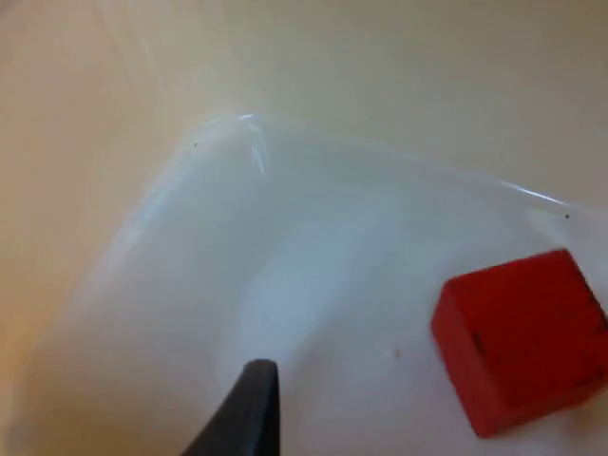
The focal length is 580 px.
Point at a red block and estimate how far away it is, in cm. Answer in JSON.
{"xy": [520, 336], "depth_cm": 19.8}
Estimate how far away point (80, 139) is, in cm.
24.9
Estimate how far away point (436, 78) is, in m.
0.257
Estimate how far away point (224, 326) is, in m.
0.267
